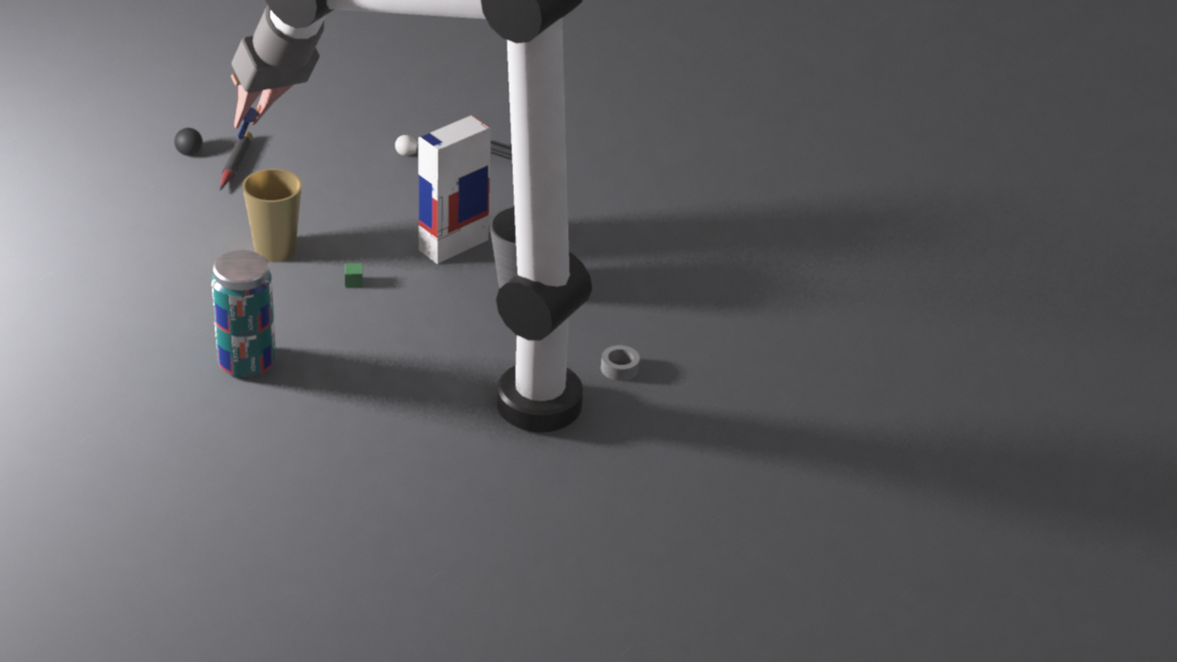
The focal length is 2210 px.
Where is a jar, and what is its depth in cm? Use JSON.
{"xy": [244, 313], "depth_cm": 266.8}
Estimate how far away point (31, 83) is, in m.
3.249
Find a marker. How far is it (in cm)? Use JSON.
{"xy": [235, 158], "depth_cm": 308.8}
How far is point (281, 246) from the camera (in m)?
2.913
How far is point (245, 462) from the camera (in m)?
2.613
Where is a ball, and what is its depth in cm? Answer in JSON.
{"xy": [188, 142], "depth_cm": 309.0}
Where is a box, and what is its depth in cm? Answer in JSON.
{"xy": [454, 188], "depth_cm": 289.1}
